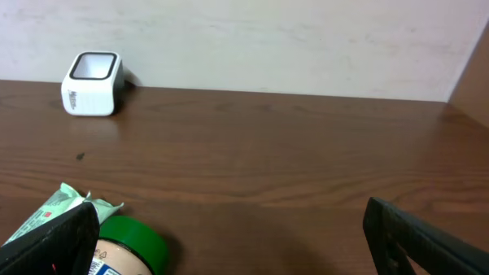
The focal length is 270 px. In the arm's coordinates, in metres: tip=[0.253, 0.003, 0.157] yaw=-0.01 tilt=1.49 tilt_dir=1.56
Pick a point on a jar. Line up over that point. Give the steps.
Jar: pixel (132, 251)
Going straight down, the gripper lands: below the picture
Error right in the picture ~ -0.067 m
Error up in the picture ~ 0.059 m
Picture right, in the arm's axes = (cos(yaw), sin(yaw)) = (cos(-0.01), sin(-0.01)) = (1.000, -0.010)
Picture up, in the arm's axes = (-sin(yaw), cos(yaw)) = (0.010, 1.000)
Move = error right * picture right + error up * picture up = -0.067 * (1.000, -0.010) + 0.059 * (0.010, 1.000) = (-0.066, 0.060) m
Goal = tip + move = (0.253, 0.003) + (-0.066, 0.060) = (0.187, 0.063) m
Length of the move = sqrt((-0.066)**2 + 0.060**2) = 0.089 m
Lined up already (within 0.02 m)? 0.089 >= 0.02, so no
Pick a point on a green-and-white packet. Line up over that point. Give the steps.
Green-and-white packet: pixel (67, 198)
Going straight down, the gripper lands: below the picture
Error right in the picture ~ -0.162 m
Error up in the picture ~ 0.135 m
Picture right, in the arm's axes = (cos(yaw), sin(yaw)) = (cos(-0.01), sin(-0.01)) = (1.000, -0.010)
Picture up, in the arm's axes = (-sin(yaw), cos(yaw)) = (0.010, 1.000)
Move = error right * picture right + error up * picture up = -0.162 * (1.000, -0.010) + 0.135 * (0.010, 1.000) = (-0.161, 0.137) m
Goal = tip + move = (0.253, 0.003) + (-0.161, 0.137) = (0.092, 0.140) m
Length of the move = sqrt((-0.161)**2 + 0.137**2) = 0.211 m
Lined up already (within 0.02 m)? 0.211 >= 0.02, so no
